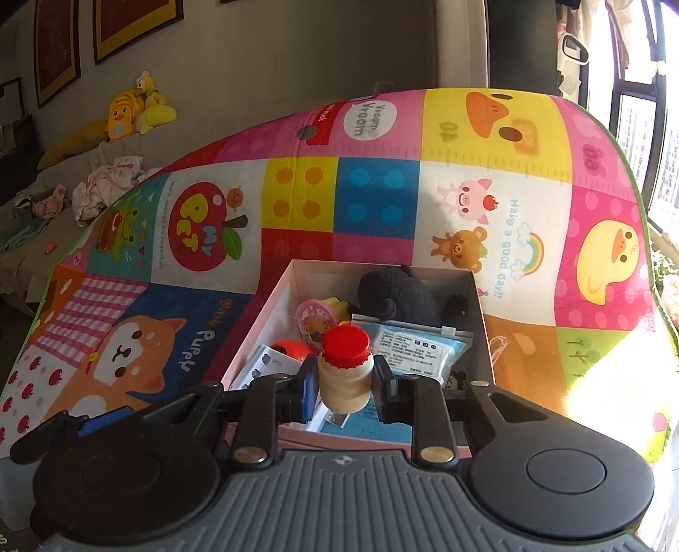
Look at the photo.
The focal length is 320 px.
- If both were identical tools, which would look larger to this wrist camera, the bottle at pixel [345, 361] or the black plush?
A. the bottle
B. the black plush
- A
- Which would a lidar pulse from the camera bounce back from later: the black plush or the bottle at pixel [345, 361]?
A. the bottle
B. the black plush
- B
